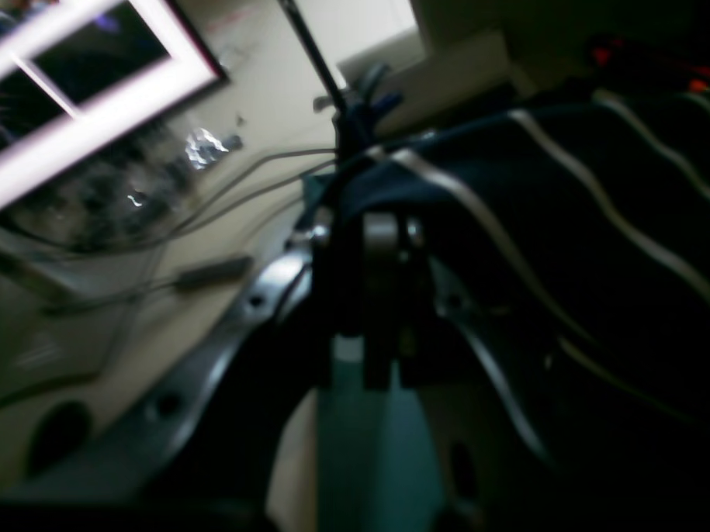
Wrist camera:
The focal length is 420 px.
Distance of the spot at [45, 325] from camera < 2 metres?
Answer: Yes
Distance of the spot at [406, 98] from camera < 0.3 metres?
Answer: No
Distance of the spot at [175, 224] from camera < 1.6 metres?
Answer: Yes
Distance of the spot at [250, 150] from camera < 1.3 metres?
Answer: Yes
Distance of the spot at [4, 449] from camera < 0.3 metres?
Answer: No
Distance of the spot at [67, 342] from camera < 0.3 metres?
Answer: No
